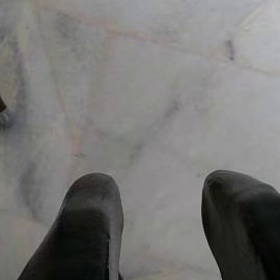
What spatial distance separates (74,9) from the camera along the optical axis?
0.683 meters

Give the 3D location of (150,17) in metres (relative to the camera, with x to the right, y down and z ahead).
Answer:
(0.017, -0.198, 0.684)

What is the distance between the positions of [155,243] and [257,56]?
33.5 centimetres

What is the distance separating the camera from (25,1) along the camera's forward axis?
0.683 m

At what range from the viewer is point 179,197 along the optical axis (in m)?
0.648

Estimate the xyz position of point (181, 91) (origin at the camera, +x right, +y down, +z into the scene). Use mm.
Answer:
(64, -76, 669)

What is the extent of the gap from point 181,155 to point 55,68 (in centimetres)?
24.4

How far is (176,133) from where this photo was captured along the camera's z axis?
0.660 metres

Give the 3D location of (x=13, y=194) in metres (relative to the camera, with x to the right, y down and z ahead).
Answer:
(-0.199, 0.086, 0.644)

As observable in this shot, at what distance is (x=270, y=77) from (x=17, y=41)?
407 mm

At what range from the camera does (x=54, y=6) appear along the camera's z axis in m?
0.683

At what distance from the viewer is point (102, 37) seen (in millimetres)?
678

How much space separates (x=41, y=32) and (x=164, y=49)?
20.2 centimetres

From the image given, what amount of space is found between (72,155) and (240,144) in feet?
0.864

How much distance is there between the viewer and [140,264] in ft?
2.079

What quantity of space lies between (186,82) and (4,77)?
0.955ft

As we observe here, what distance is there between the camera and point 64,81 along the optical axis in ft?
2.191

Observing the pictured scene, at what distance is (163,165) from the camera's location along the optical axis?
25.75 inches
